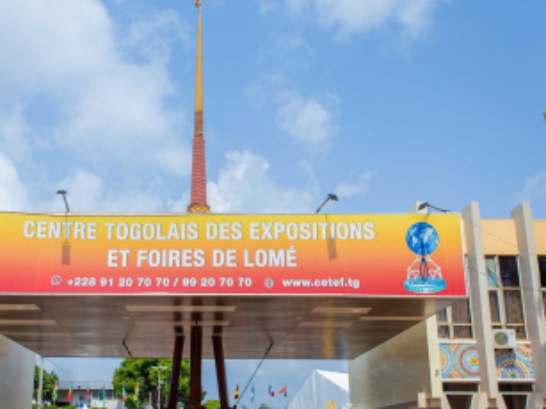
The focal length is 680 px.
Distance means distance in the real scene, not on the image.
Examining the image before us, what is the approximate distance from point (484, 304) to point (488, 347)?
1.31 meters

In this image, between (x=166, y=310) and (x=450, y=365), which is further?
(x=450, y=365)

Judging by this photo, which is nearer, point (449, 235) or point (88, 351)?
point (449, 235)

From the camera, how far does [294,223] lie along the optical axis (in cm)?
1626

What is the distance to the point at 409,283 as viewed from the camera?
1615cm

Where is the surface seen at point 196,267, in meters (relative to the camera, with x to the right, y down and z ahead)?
(-1.78, 1.47, 15.71)

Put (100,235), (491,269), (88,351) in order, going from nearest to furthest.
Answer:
(100,235) < (491,269) < (88,351)

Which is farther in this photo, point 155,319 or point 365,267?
point 155,319

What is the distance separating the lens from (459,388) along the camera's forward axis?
852 inches

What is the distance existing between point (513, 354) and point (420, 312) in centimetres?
501

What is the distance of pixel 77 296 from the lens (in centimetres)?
1551

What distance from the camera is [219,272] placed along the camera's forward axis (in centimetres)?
1572

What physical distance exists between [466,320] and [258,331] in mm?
6595

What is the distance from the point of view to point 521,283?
74.1ft

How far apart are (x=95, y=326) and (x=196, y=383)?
372 centimetres

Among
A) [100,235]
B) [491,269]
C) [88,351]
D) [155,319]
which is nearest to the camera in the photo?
[100,235]

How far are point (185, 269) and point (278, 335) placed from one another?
311 inches

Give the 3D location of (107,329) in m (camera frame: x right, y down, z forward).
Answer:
(-5.31, 4.03, 21.36)

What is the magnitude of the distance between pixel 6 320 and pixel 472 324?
1435cm

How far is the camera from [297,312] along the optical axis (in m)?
18.1

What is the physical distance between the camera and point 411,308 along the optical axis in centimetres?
1799

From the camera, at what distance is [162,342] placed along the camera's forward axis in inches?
994

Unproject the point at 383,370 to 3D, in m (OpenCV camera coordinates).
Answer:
(4.14, 6.32, 26.08)
